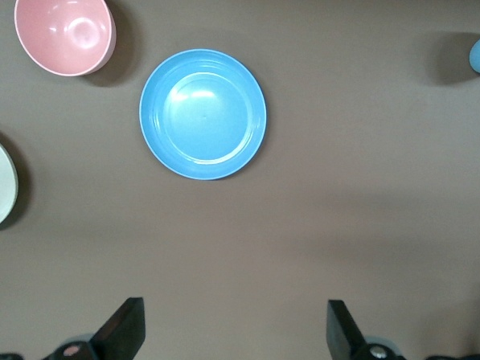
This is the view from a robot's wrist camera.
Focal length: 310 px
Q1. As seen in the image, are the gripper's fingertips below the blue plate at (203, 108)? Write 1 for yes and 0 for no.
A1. 1.

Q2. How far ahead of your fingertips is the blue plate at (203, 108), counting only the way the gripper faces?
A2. I'd say 35 cm.

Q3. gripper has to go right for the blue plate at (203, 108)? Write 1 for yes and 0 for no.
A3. 0

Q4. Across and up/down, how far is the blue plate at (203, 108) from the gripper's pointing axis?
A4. You'd move 8 cm left and 16 cm up.

